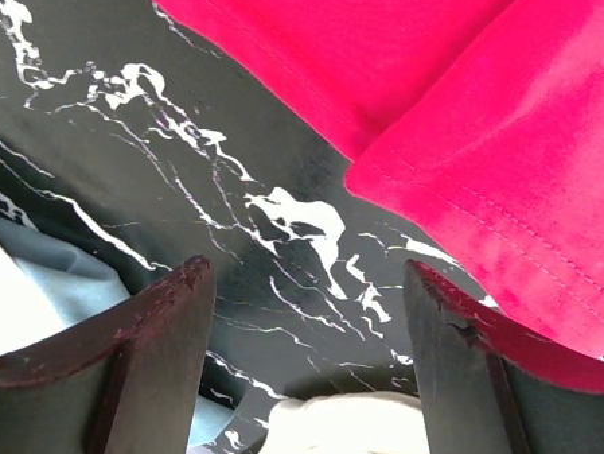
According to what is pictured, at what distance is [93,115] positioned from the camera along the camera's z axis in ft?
0.68

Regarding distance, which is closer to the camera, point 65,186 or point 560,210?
point 560,210

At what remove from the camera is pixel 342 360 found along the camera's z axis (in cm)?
24.6

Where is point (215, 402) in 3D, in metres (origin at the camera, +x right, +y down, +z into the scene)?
(-0.052, 0.106, 0.324)

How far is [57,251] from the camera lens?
0.27m

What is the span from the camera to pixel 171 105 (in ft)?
0.62

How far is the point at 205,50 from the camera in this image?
169 mm

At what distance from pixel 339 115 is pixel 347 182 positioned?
0.02 metres

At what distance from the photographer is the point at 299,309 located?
0.23m

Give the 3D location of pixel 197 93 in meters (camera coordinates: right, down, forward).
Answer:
(-0.036, -0.046, 0.181)

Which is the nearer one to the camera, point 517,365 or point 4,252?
point 517,365

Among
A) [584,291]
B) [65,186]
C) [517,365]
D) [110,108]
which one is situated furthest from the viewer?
[65,186]

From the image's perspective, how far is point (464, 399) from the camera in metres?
0.09

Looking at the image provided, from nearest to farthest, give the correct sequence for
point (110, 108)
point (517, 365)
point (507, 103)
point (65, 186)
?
point (517, 365) < point (507, 103) < point (110, 108) < point (65, 186)

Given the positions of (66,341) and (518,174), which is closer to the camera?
(66,341)

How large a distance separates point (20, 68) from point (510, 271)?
0.656ft

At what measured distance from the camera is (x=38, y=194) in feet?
0.85

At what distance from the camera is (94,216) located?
0.826ft

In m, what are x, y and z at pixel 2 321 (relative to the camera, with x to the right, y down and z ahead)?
(-0.143, 0.045, 0.253)

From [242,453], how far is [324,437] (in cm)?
9.7

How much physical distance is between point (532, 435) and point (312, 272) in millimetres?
154

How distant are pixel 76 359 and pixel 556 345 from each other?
7.6cm

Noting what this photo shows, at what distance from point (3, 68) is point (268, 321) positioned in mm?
157
